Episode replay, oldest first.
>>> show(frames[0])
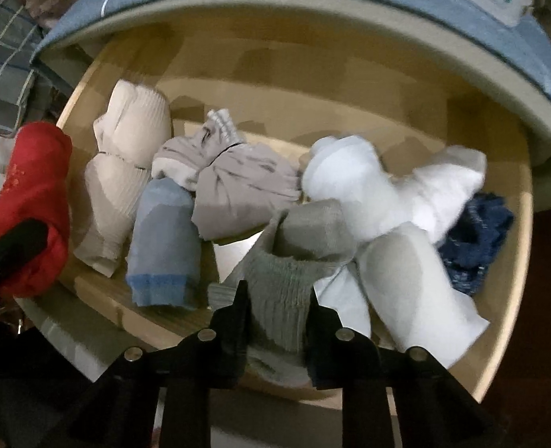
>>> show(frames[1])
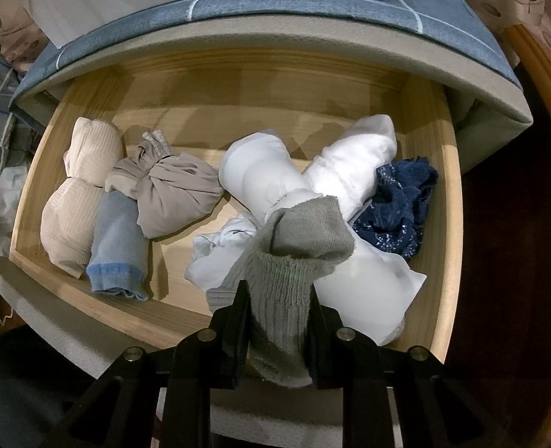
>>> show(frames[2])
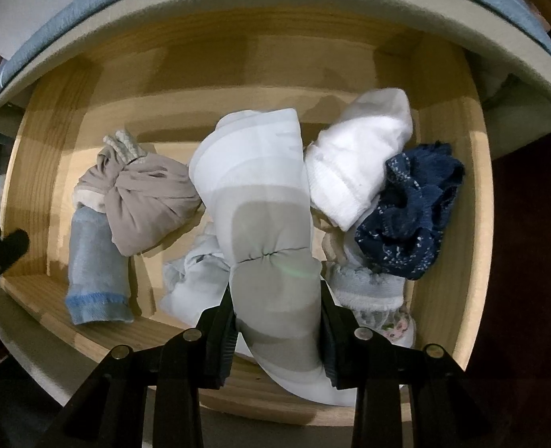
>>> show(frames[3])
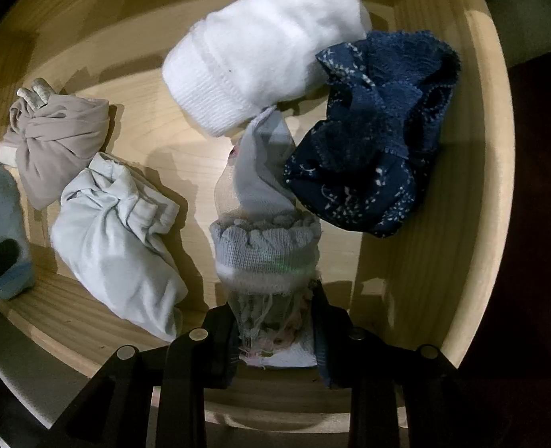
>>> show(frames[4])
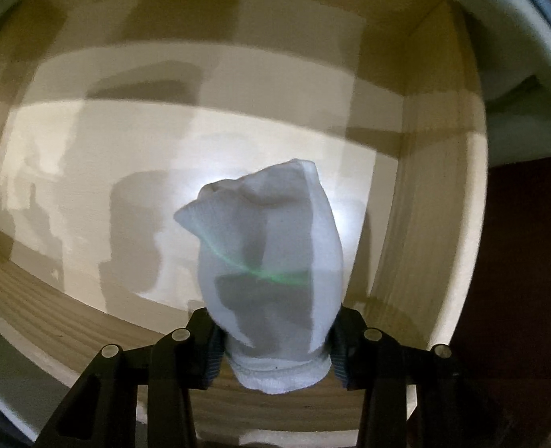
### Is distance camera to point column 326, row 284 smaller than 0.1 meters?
Yes.

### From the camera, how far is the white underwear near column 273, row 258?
Looks like 0.080 meters.

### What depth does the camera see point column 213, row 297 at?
0.079 meters, roughly.

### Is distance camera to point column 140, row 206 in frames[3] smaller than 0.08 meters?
No.

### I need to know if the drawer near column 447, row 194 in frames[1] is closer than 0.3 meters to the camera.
Yes.

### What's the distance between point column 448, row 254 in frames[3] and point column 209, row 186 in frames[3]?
Straight line: 0.115 meters.

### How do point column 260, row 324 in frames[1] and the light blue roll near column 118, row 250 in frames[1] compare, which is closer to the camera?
Point column 260, row 324 in frames[1], it seems.

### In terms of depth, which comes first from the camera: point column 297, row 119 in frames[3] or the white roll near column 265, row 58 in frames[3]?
The closer one is the white roll near column 265, row 58 in frames[3].

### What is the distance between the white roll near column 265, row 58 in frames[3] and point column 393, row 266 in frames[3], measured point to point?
~0.115 meters

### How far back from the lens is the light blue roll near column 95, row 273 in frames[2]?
The depth is 0.135 meters.

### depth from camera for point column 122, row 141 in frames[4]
The camera is 0.134 meters from point column 122, row 141 in frames[4].

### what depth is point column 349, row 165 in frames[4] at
Its depth is about 0.146 meters.

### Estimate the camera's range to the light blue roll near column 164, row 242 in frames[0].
About 0.144 meters.

